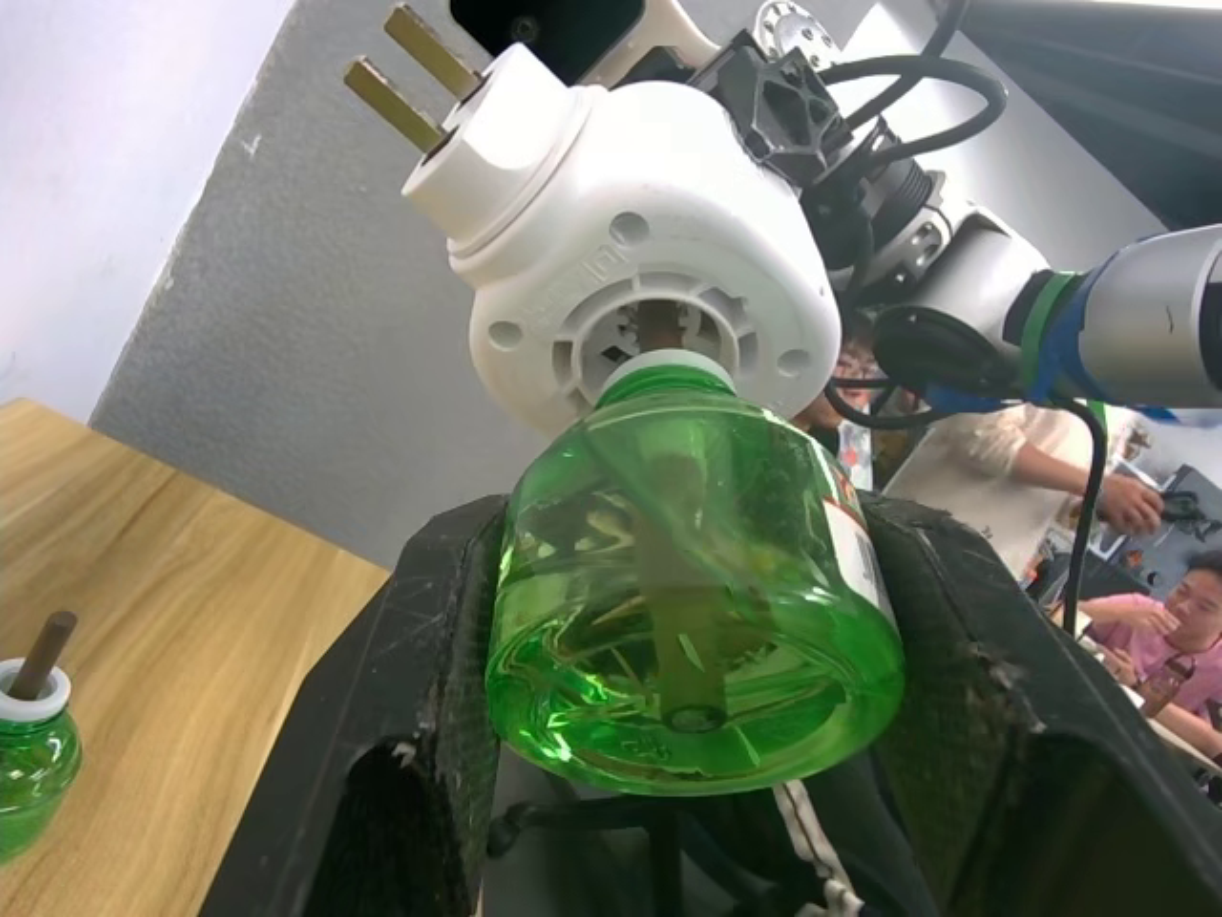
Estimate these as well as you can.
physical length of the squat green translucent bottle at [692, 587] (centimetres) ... 5.5
